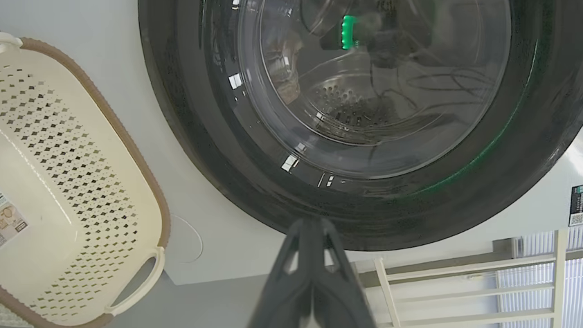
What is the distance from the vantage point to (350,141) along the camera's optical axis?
16.12 inches

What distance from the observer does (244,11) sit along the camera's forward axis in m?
0.37

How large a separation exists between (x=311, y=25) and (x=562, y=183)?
13.47 inches

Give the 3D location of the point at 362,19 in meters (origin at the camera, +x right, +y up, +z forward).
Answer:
(0.075, 0.154, 0.355)

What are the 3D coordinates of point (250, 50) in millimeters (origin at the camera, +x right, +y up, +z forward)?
(-45, 128, 386)

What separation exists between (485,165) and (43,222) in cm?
54.0

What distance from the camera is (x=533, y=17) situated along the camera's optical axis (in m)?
0.28

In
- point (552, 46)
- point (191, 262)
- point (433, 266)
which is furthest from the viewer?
point (433, 266)

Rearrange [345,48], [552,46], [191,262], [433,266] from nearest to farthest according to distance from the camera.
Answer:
[552,46] < [345,48] < [191,262] < [433,266]

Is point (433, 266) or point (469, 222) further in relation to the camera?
point (433, 266)

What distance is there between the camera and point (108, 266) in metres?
0.44

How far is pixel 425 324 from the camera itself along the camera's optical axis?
1.62m

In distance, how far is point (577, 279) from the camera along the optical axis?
1.25 metres

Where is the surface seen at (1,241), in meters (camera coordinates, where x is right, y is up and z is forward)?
(-0.330, -0.088, 0.399)

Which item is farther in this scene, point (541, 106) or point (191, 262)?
point (191, 262)

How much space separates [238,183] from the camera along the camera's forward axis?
40.4 centimetres

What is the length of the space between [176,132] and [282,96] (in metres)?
0.13

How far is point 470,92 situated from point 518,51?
57 millimetres

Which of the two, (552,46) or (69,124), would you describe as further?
(69,124)

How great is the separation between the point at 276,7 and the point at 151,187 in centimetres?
28.0

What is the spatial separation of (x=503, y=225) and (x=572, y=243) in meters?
1.16

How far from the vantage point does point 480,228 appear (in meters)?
0.42

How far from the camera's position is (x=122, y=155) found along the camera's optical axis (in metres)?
0.45
